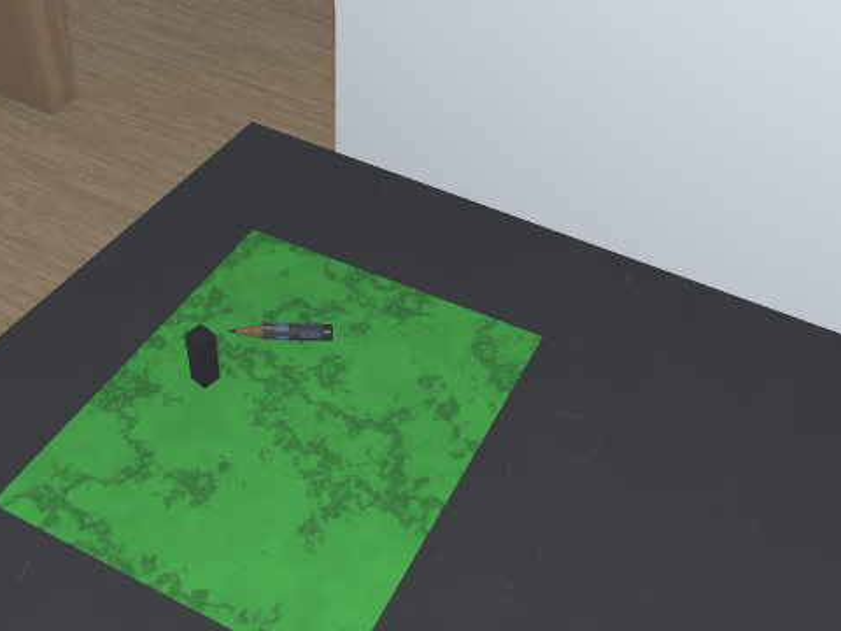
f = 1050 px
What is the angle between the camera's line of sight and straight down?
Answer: 46 deg
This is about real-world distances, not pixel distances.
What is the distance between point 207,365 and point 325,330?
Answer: 12 cm
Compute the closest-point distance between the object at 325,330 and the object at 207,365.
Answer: 4 cm
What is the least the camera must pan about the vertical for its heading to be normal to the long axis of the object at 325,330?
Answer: 2 deg
